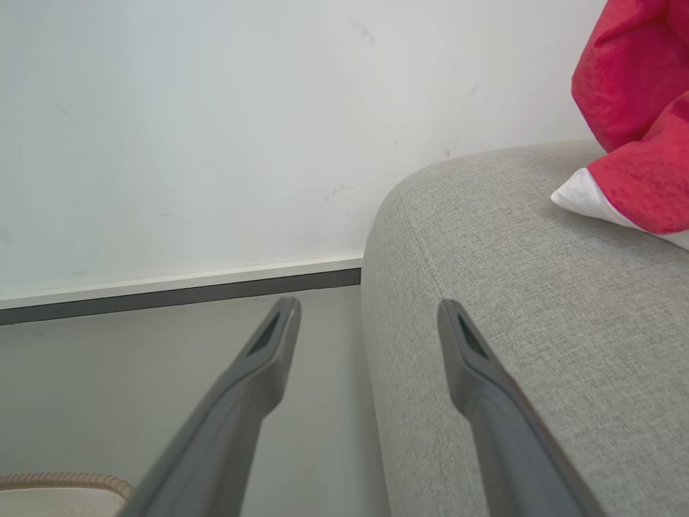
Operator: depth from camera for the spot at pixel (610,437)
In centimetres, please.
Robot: 11.3
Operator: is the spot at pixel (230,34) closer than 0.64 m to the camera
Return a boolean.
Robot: True
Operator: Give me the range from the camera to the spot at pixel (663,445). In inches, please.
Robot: 4.1
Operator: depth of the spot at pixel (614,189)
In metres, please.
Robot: 0.174
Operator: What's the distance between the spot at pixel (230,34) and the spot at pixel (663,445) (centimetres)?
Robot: 57.6
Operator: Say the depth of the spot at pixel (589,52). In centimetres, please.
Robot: 20.5
